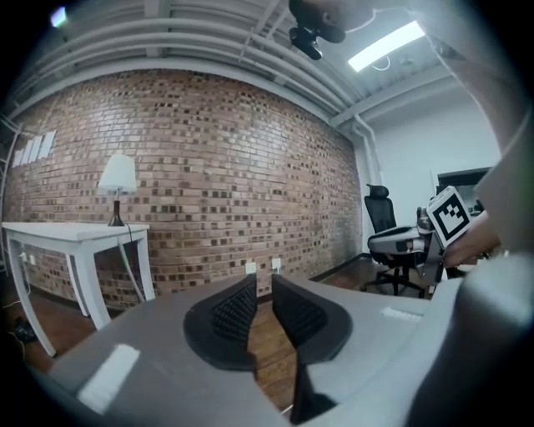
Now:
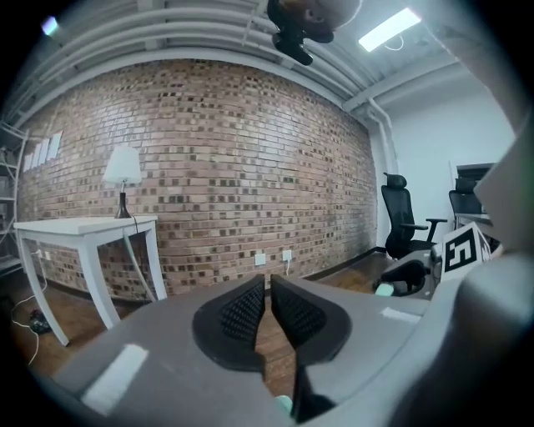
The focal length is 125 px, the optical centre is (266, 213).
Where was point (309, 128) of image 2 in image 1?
[298, 143]
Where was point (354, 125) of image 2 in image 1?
[339, 140]
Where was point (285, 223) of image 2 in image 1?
[274, 233]
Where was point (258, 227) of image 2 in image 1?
[248, 236]
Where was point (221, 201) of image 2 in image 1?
[213, 212]
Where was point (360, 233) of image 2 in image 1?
[345, 240]
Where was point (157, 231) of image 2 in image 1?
[148, 240]
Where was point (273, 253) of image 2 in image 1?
[263, 262]
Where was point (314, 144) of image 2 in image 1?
[301, 158]
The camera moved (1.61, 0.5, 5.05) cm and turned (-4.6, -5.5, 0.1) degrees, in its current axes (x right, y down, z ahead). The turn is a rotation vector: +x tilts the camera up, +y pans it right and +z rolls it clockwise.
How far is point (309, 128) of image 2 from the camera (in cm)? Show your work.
In image 1: (298, 143)
Lens distortion: too large to triangulate
Estimated depth ~ 118.9 cm
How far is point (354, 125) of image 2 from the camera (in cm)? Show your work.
In image 1: (339, 140)
Lens distortion: too large to triangulate
Estimated depth ~ 159.3 cm
